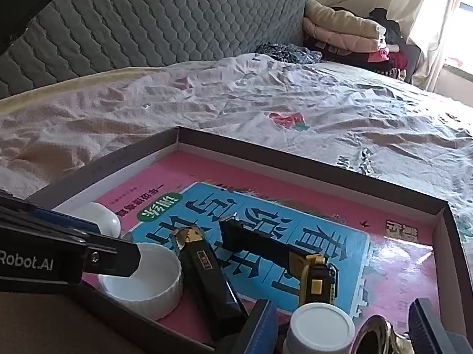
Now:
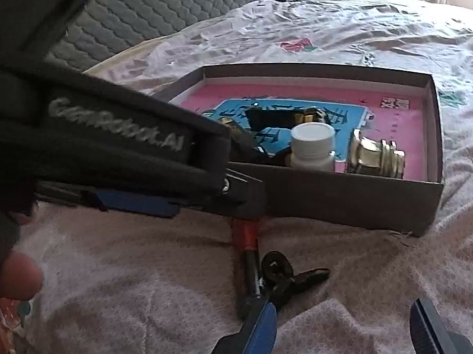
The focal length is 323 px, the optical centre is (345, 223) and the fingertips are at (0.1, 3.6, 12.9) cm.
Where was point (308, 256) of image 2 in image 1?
out of view
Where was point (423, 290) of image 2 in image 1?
out of view
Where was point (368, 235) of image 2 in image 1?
out of view
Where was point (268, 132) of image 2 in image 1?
[246, 257]
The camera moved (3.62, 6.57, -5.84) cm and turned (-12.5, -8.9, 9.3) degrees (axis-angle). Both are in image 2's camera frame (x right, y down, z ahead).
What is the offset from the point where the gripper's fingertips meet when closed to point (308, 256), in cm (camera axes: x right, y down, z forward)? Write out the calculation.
Match in image 1: out of view, so can't triangulate
Depth by eye: about 18.2 cm
Right of the camera = (x - centre x) * depth / focal length = (308 - 345) * 18.2 / 323 = -2.1 cm
Down from the camera = (y - centre y) * depth / focal length = (256 - 223) * 18.2 / 323 = 1.9 cm
Offset = (right, down, depth) - fingertips = (-2.1, 1.9, 18.2) - (0.1, 3.6, 12.9) = (-2.2, -1.7, 5.3) cm
Between the fingers? no
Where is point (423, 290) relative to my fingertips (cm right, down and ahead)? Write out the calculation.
Match in image 1: out of view, so can't triangulate
Depth by eye: about 16.2 cm
Right of the camera: about 4.1 cm
Down from the camera: about 3.5 cm
Offset = (right, down, depth) - fingertips = (4.1, 3.5, 16.2) - (0.1, 3.6, 12.9) = (4.0, -0.1, 3.3) cm
Between the fingers? no
